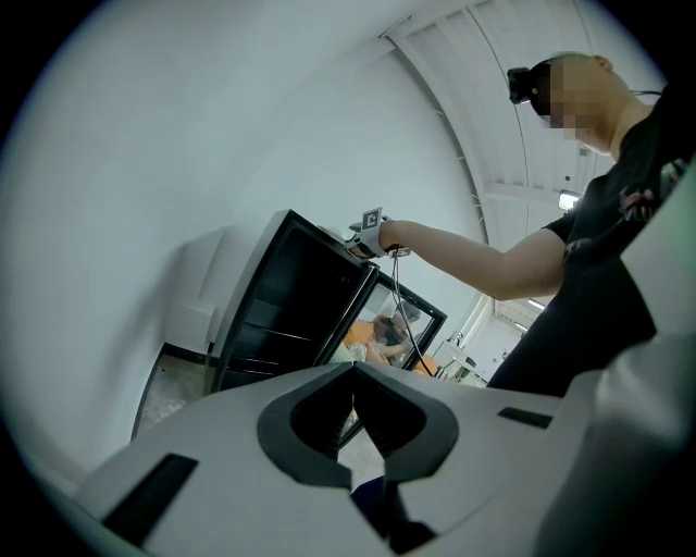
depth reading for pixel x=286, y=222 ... 42.1 centimetres
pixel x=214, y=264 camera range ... 70.6 centimetres
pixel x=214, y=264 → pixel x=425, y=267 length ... 179.6 centimetres
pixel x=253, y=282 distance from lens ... 43.0 centimetres
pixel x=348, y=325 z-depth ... 60.7 centimetres
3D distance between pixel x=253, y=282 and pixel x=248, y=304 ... 7.0 centimetres
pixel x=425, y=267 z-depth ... 167.0 centimetres
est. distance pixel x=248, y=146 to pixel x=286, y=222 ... 61.0 centimetres
